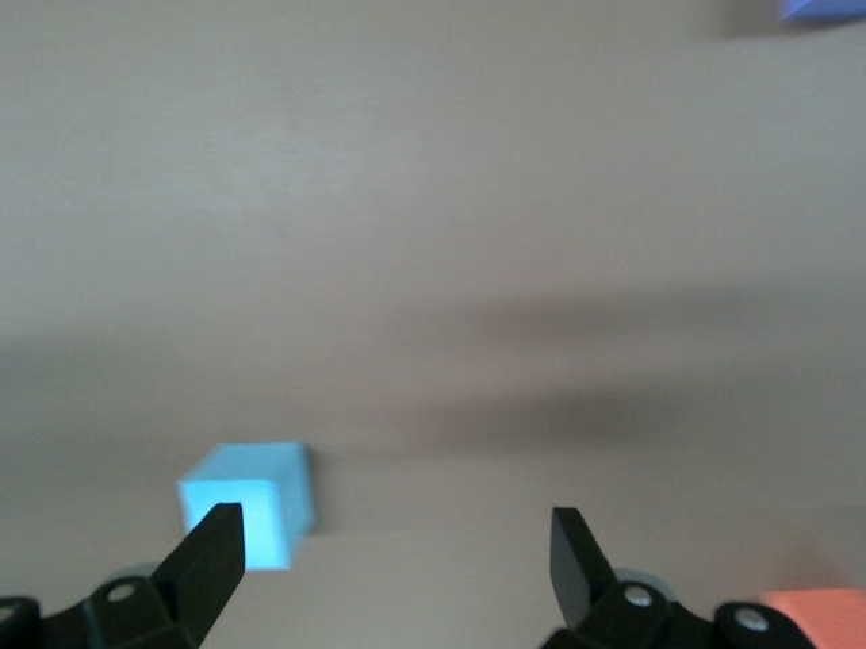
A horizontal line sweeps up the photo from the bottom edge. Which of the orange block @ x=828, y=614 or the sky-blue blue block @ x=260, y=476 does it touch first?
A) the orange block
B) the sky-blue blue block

A) the orange block

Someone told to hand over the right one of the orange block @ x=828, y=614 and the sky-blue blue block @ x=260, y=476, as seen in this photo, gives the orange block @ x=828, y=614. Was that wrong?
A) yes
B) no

B) no

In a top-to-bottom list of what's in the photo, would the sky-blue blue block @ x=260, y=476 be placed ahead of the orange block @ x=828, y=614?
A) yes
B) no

A) yes

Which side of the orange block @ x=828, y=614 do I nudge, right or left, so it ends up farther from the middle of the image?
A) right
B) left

B) left

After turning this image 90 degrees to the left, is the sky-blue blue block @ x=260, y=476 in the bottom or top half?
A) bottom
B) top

A) bottom

